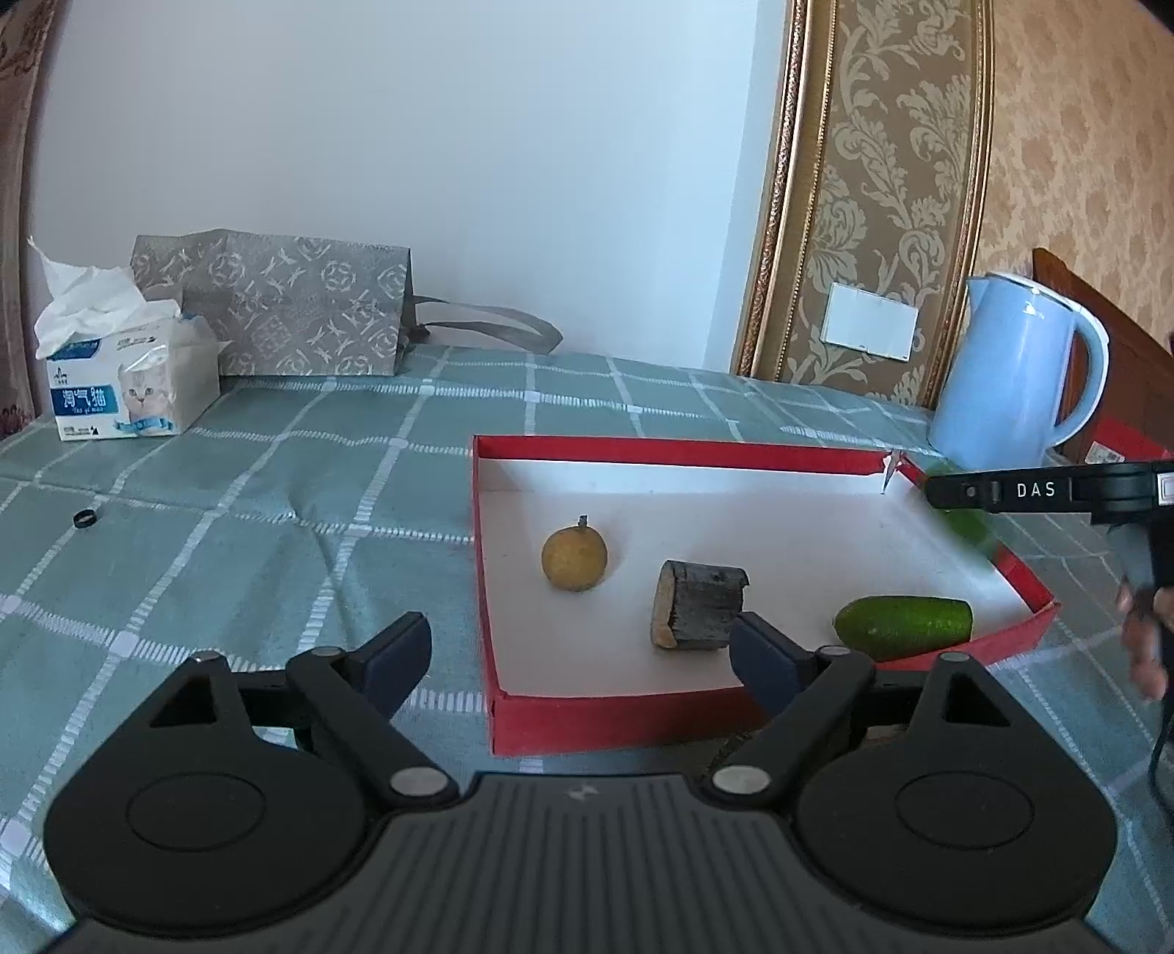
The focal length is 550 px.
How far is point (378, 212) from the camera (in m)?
0.657
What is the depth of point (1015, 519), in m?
0.414
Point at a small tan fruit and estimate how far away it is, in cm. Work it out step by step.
Location: (572, 551)
Opposite edges: (557, 530), (592, 587)
Apparent size = sqrt((592 - 557)^2 + (587 - 530)^2) = 67 px
True size: about 3.0 cm
Distance from the camera = focal length * true size / apparent size = 550 * 3.0 / 67 = 24.6 cm
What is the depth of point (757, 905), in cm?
4.0
